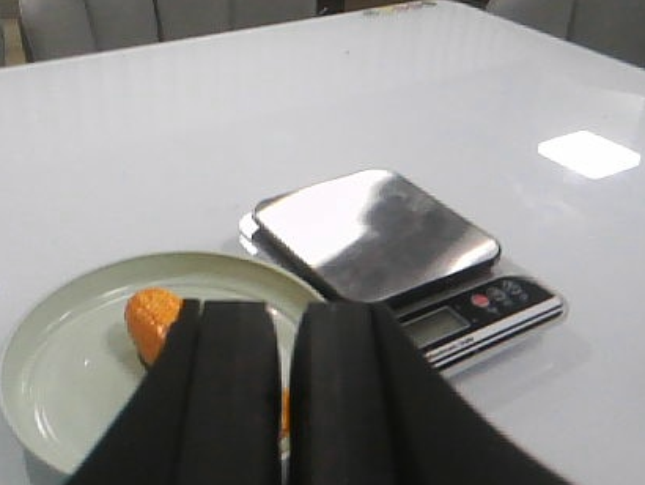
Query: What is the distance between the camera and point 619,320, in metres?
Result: Around 0.548 m.
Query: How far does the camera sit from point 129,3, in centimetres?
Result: Somewhere near 122.1 cm.
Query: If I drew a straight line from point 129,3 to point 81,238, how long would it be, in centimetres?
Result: Estimated: 75.0 cm.
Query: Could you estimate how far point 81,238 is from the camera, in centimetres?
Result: About 58.9 cm from the camera.
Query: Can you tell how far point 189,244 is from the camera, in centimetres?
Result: Estimated at 58.9 cm.
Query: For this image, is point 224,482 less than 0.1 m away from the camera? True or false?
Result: True.
